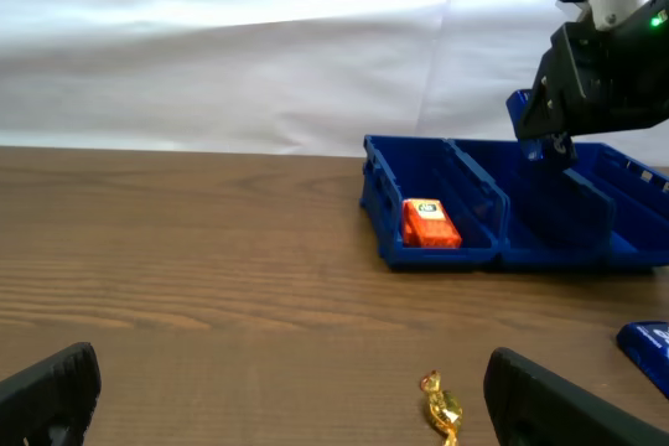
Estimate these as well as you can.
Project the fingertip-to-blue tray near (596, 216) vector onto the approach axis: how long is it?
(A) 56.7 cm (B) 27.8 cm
(B) 27.8 cm

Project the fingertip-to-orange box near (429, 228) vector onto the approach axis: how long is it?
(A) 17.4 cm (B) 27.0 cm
(B) 27.0 cm

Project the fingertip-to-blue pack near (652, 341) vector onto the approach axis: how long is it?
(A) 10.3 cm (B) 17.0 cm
(B) 17.0 cm

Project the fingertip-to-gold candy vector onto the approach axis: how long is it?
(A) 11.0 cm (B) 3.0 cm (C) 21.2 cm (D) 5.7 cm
(A) 11.0 cm

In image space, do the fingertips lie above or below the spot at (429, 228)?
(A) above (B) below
(B) below

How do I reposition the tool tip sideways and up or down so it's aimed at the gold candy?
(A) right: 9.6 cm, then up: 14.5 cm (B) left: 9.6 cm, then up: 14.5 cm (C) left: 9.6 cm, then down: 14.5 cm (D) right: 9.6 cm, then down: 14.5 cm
(D) right: 9.6 cm, then down: 14.5 cm

